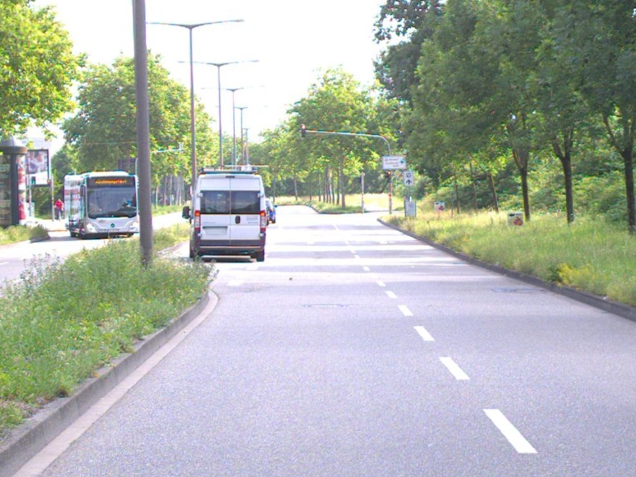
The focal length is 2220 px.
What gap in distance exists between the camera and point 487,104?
79900 mm

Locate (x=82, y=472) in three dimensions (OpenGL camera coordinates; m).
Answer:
(-1.34, -1.33, -12.68)

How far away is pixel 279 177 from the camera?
63065 mm

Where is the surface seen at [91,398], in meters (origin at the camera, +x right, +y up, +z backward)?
(-1.61, -1.13, -15.82)

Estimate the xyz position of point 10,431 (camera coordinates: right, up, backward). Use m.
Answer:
(-1.72, -1.07, -12.47)

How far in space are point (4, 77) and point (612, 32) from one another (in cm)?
3363

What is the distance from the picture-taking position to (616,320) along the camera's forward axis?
2965 cm

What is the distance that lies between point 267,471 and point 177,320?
41.1 feet

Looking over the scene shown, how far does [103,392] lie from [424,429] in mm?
2745

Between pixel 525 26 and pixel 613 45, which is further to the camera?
pixel 525 26

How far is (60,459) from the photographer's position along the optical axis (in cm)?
1335

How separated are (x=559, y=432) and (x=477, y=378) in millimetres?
4501

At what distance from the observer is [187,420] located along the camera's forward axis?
15820 millimetres

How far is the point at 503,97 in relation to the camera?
253 ft

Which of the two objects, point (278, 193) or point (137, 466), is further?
point (278, 193)

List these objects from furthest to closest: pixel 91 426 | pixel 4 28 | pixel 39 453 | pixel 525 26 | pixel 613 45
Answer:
1. pixel 4 28
2. pixel 525 26
3. pixel 613 45
4. pixel 91 426
5. pixel 39 453

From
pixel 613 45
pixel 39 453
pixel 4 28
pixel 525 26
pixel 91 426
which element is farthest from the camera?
pixel 4 28

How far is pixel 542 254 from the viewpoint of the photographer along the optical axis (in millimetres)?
49703

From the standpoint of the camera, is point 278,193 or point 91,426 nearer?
point 91,426

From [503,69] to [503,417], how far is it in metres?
60.1

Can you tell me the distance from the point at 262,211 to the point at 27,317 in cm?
4265

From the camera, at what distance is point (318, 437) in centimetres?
1464

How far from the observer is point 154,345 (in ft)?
70.9
